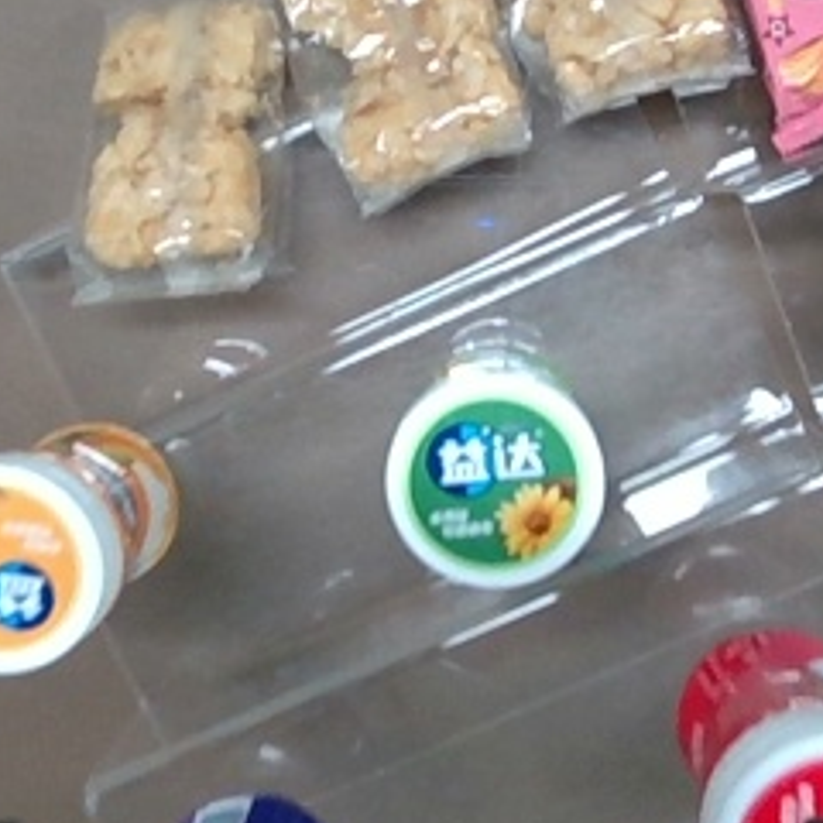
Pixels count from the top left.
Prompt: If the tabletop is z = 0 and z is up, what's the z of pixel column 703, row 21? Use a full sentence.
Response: Pixel column 703, row 21 is 5.9 centimetres above the tabletop.

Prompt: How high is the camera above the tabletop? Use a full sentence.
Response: The lens's height over the tabletop is 49.6 centimetres.

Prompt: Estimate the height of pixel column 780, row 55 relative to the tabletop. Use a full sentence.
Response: Relative to the tabletop, the height of pixel column 780, row 55 is 6.4 centimetres.

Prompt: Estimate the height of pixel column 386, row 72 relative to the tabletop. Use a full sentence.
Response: Pixel column 386, row 72 is 3.9 centimetres above the tabletop.

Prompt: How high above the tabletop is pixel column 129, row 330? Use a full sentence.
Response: Relative to the tabletop, the height of pixel column 129, row 330 is 0.0 centimetres.

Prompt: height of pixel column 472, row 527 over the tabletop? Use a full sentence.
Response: Relative to the tabletop, the height of pixel column 472, row 527 is 16.7 centimetres.

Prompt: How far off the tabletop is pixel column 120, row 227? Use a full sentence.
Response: Pixel column 120, row 227 is 5.4 centimetres above the tabletop.

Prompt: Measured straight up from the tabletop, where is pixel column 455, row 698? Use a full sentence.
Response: Measured up from the tabletop, pixel column 455, row 698 is at 0.0 centimetres.

